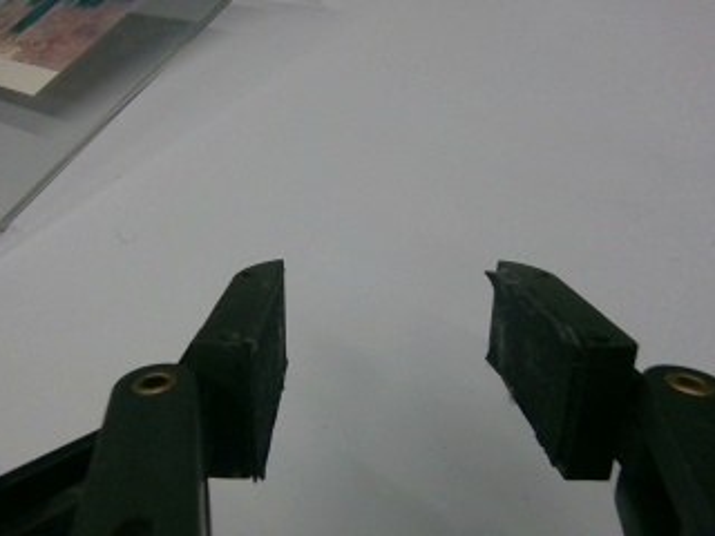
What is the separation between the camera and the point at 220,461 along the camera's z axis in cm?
7.6

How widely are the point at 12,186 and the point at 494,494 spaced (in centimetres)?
28.7

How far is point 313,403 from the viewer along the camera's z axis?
0.162m

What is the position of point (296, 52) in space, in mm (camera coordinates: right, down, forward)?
(-43, -152, 340)

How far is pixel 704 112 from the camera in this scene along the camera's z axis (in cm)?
24.8

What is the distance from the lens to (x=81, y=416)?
167 millimetres

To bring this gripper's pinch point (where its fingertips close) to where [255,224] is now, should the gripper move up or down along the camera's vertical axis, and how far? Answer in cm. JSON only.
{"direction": "up", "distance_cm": 2.9}

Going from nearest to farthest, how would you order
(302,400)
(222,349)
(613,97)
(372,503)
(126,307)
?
(222,349), (372,503), (302,400), (126,307), (613,97)

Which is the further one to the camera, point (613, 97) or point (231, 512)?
point (613, 97)

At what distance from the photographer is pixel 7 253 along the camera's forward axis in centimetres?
22.7

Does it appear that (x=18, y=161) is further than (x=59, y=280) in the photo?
Yes

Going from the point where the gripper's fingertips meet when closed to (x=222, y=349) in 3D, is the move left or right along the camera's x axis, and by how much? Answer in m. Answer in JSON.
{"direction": "left", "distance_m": 0.027}

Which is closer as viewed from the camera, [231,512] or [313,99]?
[231,512]

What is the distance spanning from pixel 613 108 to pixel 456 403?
193mm

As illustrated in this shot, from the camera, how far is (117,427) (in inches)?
2.37

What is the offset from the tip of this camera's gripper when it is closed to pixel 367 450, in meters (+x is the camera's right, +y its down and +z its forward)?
(-0.003, 0.048, 0.038)

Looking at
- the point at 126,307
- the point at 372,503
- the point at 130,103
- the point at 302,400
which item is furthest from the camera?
the point at 130,103

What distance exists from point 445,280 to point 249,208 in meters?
0.101

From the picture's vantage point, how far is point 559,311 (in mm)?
80

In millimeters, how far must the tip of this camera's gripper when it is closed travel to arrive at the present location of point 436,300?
77

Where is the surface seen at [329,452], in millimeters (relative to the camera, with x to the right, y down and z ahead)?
(-9, 58, 151)

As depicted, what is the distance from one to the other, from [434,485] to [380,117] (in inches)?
7.85

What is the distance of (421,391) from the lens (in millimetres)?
162

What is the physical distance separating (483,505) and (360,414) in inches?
1.77

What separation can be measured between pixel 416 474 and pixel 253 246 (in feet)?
0.389

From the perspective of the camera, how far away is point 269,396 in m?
0.084

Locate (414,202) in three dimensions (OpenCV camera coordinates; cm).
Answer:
(2.6, -3.0, 22.4)
